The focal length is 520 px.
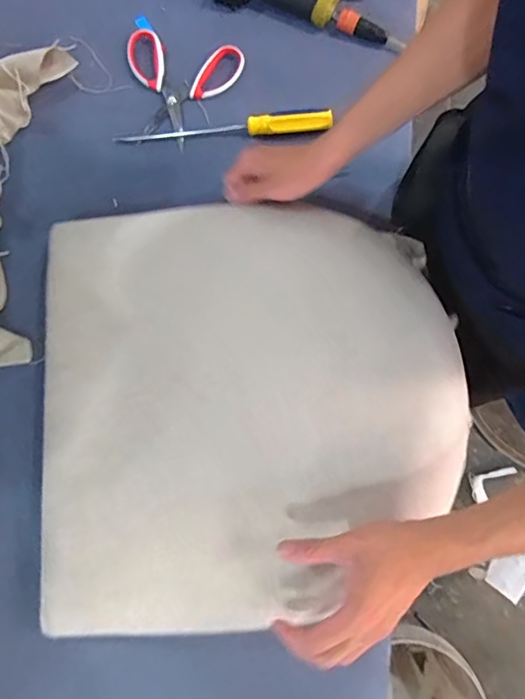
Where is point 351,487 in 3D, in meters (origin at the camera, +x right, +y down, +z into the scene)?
(0.088, 0.133, 0.519)

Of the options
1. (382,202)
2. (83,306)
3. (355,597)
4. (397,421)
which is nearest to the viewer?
(355,597)

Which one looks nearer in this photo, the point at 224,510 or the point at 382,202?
the point at 224,510

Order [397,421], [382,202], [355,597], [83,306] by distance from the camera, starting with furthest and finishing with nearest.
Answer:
1. [382,202]
2. [83,306]
3. [397,421]
4. [355,597]

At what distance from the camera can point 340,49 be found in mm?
680

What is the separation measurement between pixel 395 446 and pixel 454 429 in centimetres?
6.3

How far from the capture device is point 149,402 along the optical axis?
0.55 m

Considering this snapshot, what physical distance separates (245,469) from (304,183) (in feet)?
1.00

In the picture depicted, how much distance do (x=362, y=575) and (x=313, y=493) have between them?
0.09m

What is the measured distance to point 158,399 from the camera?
546 mm

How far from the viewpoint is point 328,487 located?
0.52 meters

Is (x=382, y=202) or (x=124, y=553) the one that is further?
(x=382, y=202)

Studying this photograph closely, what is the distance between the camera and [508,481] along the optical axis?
1319 millimetres

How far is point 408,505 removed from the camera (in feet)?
1.68

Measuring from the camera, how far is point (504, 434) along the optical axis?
4.384 feet

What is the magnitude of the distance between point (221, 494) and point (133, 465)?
93mm

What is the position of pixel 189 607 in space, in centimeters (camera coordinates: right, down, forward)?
(-6.9, 24.4, 52.4)

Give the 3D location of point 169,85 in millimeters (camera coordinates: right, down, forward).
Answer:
(-129, -366, 686)

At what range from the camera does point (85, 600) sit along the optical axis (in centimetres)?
54.7

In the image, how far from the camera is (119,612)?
54.0 cm

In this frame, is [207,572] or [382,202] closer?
[207,572]

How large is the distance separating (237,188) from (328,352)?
0.716 feet

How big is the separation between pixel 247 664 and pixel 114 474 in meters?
0.27
